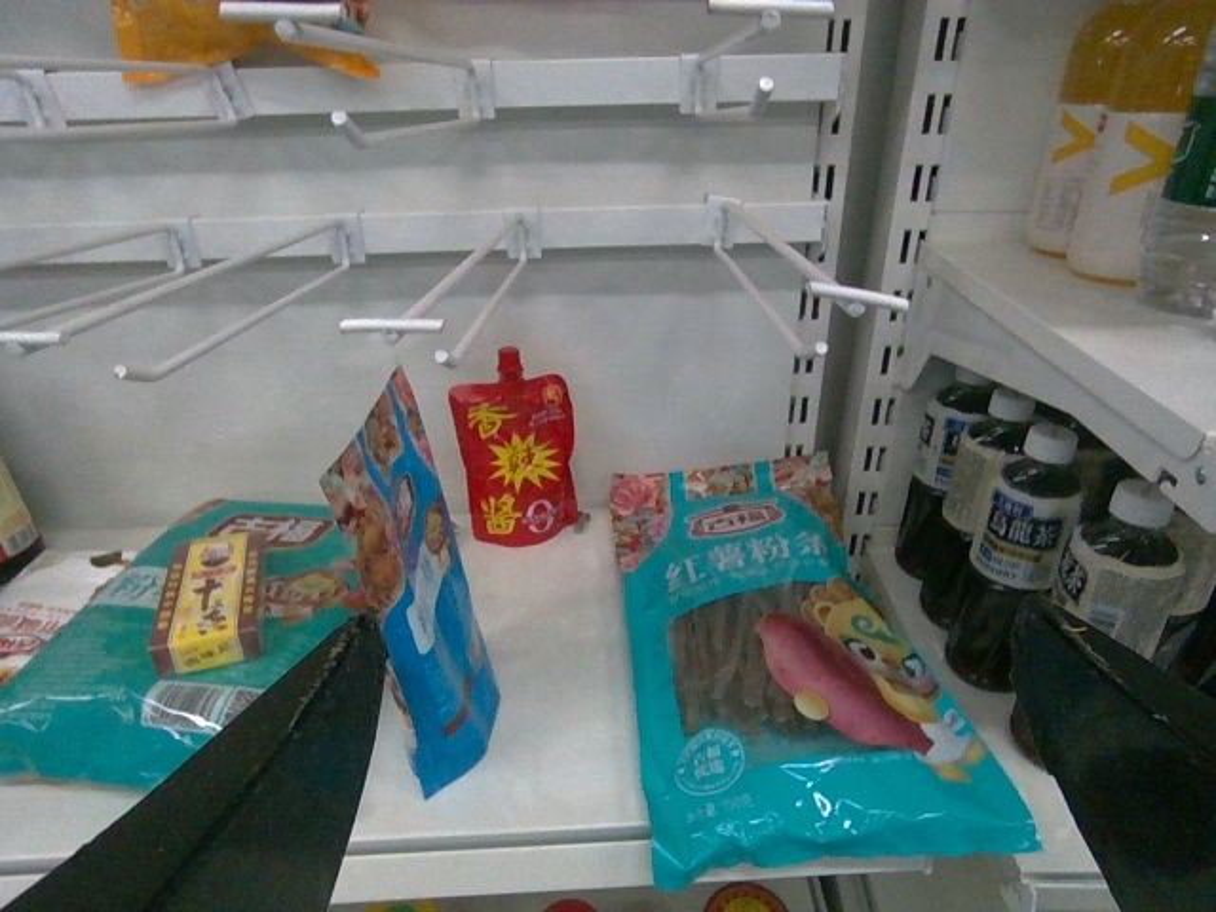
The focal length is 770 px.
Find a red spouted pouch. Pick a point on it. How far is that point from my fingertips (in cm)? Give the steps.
Where the fingertips would meet: at (689, 648), depth ~ 10.0 cm
Red spouted pouch: at (515, 445), depth ~ 63.6 cm
Forward = object depth - fingertip depth = 63.6 - 10.0 = 53.6 cm
Right of the fingertips ~ -9.8 cm
Down from the fingertips ~ -4.7 cm
Total distance = sqrt(forward**2 + right**2 + down**2) = sqrt(53.6**2 + (-9.8)**2 + (-4.7)**2) = 54.7 cm
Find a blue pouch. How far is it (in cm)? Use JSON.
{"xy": [422, 570], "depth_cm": 42.7}
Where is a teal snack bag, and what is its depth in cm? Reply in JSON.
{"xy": [797, 665], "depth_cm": 47.0}
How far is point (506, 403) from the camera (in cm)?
61.5
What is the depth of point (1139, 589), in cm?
44.1
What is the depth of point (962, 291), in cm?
53.5
